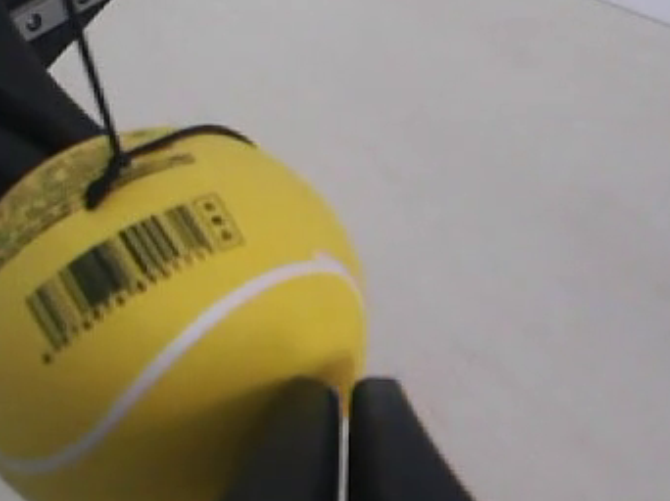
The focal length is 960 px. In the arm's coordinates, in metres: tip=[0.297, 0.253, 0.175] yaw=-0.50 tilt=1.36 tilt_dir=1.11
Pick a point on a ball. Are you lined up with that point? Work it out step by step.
Ball: at (149, 327)
Going straight down, the gripper lands at: (347, 446)
Error right in the picture ≈ -0.018 m
Error up in the picture ≈ -0.005 m, after correcting for the viewing angle (in raw pixels, the point is above the landing spot)
Picture right, in the arm's axes = (cos(yaw), sin(yaw)) = (cos(-0.50), sin(-0.50)) = (0.878, -0.479)
Picture up, in the arm's axes = (-sin(yaw), cos(yaw)) = (0.479, 0.878)
Move = error right × picture right + error up × picture up = -0.018 × (0.878, -0.479) + (-0.005) × (0.479, 0.878) = (-0.018, 0.004) m
Goal = tip + move = (0.297, 0.253) + (-0.018, 0.004) = (0.279, 0.257) m
Length of the move = √((-0.018)² + 0.004²) = 0.018 m
Lined up (within 0.02 m)? 0.018 < 0.02, so yes
